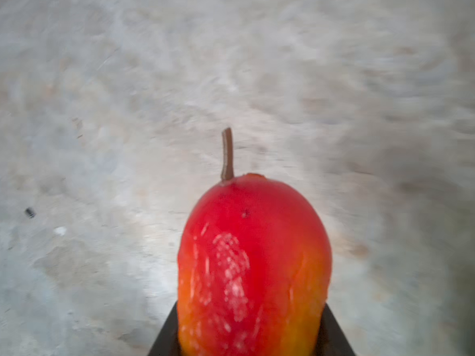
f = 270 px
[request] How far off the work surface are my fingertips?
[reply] Roughly 116 millimeters
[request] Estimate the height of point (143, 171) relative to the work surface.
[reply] Roughly 0 millimeters
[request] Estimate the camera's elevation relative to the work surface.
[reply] Roughly 213 millimeters
